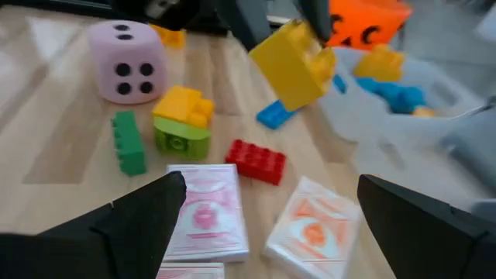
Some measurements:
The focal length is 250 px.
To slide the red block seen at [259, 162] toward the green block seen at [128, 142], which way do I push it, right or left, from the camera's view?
left

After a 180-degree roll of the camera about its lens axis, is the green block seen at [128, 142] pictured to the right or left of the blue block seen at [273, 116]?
right

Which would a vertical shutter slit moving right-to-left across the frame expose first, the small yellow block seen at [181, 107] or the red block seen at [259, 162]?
the red block

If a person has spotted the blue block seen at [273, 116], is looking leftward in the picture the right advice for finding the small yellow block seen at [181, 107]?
yes

